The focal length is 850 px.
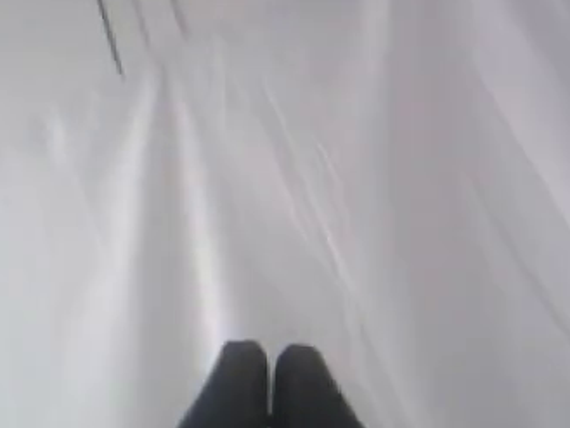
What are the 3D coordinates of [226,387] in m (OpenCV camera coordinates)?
(-0.007, 0.020, 0.100)

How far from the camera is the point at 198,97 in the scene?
0.422 m

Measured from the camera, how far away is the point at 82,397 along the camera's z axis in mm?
389

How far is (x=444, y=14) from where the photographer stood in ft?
1.303

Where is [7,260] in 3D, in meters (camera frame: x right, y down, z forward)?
(-0.139, 0.023, 0.428)

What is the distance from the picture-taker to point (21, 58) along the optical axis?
0.483 m

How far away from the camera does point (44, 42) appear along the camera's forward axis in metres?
0.481

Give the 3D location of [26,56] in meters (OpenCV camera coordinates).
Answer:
(-0.147, -0.090, 0.482)

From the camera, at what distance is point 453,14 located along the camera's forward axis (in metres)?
0.397

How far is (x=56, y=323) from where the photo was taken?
0.408 m

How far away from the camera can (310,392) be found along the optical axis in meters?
0.103

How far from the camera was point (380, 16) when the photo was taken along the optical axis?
0.408 m
